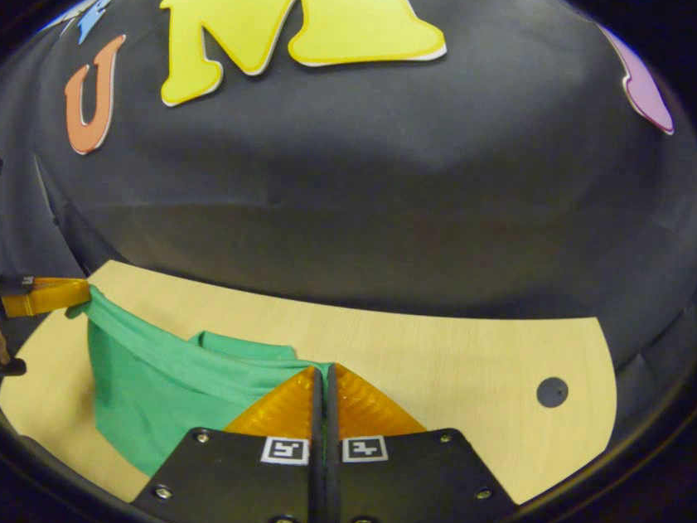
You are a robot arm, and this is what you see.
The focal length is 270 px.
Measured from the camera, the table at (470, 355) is 28.6 centimetres away.
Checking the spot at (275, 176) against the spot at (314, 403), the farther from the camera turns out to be the spot at (275, 176).
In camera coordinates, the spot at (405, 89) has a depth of 18.5 centimetres.
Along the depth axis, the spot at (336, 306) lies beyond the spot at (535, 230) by 15.7 centimetres.
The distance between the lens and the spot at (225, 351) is 31.5 centimetres.
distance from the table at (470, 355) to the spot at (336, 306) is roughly 21.0 centimetres
